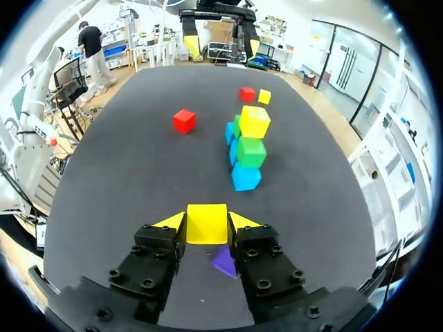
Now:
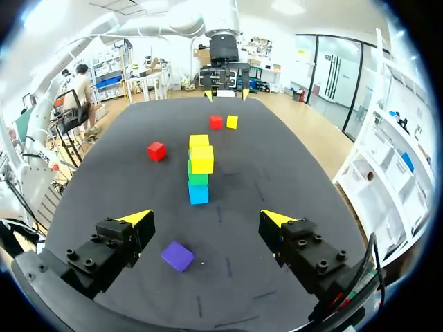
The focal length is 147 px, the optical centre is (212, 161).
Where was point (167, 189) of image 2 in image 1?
[203, 171]
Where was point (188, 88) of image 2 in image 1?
[196, 59]
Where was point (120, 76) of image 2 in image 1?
[124, 46]
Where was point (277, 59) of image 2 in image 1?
[290, 40]
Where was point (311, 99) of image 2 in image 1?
[321, 85]
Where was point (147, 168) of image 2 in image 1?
[172, 142]
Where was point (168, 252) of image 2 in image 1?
[224, 258]
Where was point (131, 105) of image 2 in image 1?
[141, 70]
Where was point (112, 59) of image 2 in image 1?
[117, 29]
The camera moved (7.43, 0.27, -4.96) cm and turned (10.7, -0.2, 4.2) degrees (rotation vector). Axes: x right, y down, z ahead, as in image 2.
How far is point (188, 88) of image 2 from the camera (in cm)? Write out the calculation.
Same point in image 1: (196, 59)
Lens distortion: too large to triangulate
Estimated depth ≈ 349.0 cm
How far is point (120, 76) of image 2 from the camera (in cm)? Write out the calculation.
Same point in image 1: (124, 46)
Lens distortion: too large to triangulate
Estimated depth ≈ 299.4 cm
